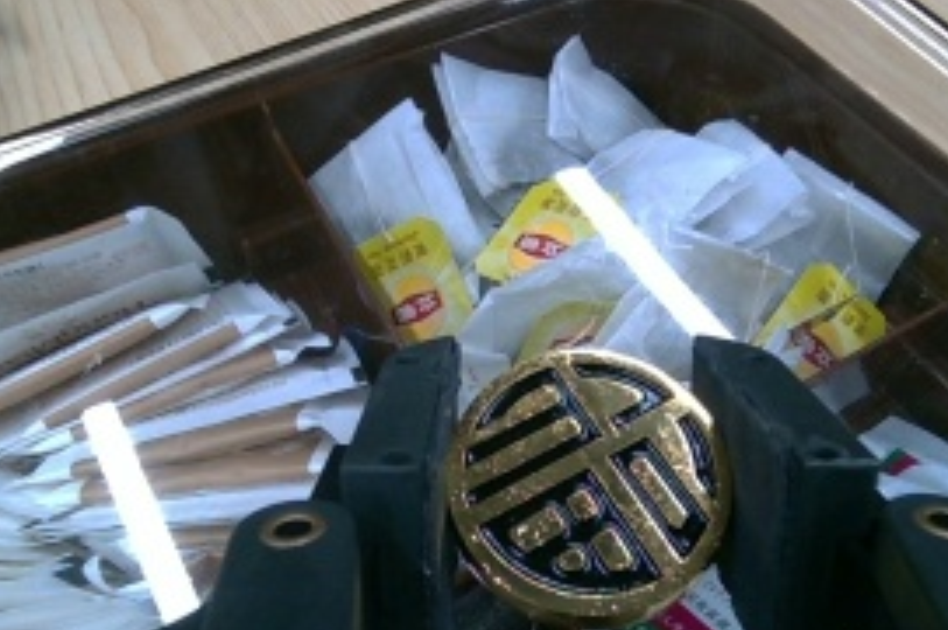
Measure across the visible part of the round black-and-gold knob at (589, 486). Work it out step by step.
Actual size ≈ 3.3 cm
Endpoints: (589, 351), (589, 624)
Size in pixels = 624 - 351 = 273 px
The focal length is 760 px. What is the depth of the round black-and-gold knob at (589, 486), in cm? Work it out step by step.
Distance from the camera = focal length × actual size / size in pixels = 760 × 3.3 / 273 = 9.2 cm
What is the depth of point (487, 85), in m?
0.203
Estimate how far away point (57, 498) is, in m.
0.141
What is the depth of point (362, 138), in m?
0.196
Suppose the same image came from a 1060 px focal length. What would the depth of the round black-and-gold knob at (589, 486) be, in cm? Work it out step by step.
Distance from the camera = focal length × actual size / size in pixels = 1060 × 3.3 / 273 = 12.8 cm
